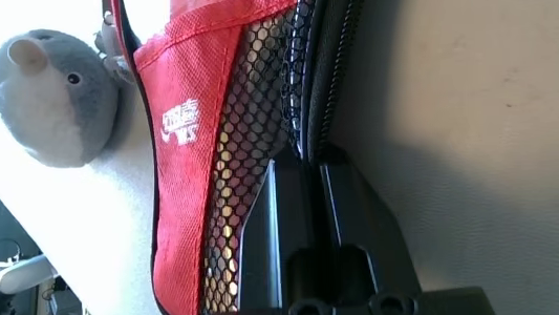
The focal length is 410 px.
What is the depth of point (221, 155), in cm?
14.3
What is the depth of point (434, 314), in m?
0.06
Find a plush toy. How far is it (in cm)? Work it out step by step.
Position in the image: (54, 98)
Edges: (5, 41), (104, 147)
Size in pixels = √((104 - 5)² + (147 - 41)²) = 145 px
True size ≈ 8.6 cm
Distance from the camera = focal length · true size / size in pixels = 410 · 8.6 / 145 = 24.3 cm
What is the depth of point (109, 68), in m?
0.27
